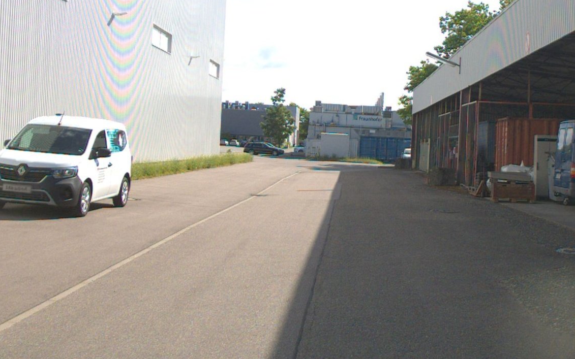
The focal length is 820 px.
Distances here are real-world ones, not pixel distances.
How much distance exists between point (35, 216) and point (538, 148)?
15770 millimetres

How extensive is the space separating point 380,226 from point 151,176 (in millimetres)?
16110

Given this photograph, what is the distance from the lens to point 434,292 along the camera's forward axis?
8.68 m

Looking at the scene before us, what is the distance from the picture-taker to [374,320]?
7.29m

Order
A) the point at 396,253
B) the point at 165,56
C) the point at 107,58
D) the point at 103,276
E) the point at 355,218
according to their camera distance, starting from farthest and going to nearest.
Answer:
1. the point at 165,56
2. the point at 107,58
3. the point at 355,218
4. the point at 396,253
5. the point at 103,276

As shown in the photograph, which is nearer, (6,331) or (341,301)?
(6,331)

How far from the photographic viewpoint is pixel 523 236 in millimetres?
14519

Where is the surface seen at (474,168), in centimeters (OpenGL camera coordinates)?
(703, 39, -3058)

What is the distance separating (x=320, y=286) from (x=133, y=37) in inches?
1145

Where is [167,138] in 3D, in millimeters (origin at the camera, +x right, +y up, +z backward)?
(-6397, 2062, -44130)

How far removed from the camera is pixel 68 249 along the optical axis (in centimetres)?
1161

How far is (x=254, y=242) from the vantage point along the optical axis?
1302cm

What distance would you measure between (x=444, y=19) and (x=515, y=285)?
211ft

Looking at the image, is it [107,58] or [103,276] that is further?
[107,58]

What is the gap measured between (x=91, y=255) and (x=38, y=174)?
165 inches

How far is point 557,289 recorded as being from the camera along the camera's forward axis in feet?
29.5

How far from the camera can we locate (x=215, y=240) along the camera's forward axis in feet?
43.6

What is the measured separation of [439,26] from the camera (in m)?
70.3

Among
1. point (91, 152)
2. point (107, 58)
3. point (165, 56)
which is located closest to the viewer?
point (91, 152)

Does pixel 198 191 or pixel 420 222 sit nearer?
pixel 420 222

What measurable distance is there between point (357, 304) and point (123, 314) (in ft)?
7.15

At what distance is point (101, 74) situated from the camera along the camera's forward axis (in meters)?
32.0

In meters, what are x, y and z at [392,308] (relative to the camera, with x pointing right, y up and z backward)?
(0.99, -1.17, -7.78)
